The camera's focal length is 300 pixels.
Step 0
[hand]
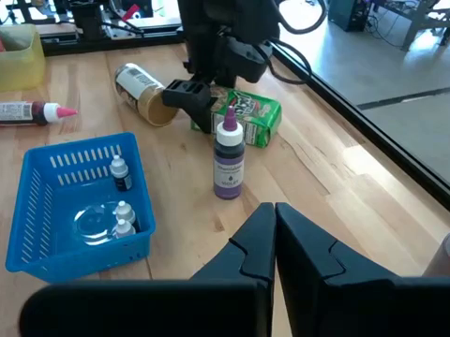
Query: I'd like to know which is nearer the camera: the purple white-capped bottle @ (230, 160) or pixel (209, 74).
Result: the purple white-capped bottle @ (230, 160)
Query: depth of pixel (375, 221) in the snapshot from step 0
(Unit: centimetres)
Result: about 34.9 cm
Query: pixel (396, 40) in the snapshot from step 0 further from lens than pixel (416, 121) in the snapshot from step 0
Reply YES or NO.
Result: YES
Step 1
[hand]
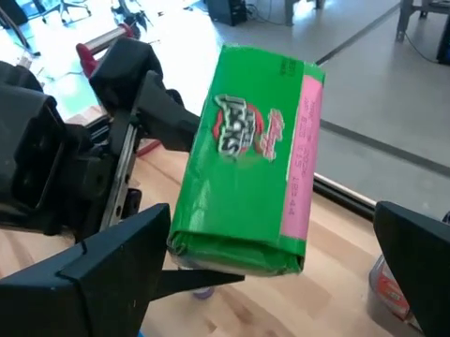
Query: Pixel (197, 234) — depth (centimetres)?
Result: about 8.8 cm
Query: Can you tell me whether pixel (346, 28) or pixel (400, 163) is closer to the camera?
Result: pixel (400, 163)
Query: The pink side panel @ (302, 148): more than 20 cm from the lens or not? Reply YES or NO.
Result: NO
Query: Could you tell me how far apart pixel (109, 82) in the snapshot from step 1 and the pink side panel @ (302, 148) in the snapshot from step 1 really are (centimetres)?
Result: about 13.5 cm
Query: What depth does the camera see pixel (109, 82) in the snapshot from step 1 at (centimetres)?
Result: about 18.4 cm
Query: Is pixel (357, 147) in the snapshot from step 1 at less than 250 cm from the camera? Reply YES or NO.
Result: YES
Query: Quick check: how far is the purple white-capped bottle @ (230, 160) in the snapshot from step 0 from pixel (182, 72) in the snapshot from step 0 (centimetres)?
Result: about 34.8 cm
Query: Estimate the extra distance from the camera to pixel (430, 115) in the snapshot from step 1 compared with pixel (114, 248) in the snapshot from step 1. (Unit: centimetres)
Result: about 178.3 cm
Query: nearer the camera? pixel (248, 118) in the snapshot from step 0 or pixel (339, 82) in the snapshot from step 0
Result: pixel (248, 118) in the snapshot from step 0
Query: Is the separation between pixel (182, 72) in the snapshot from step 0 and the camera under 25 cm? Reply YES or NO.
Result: NO
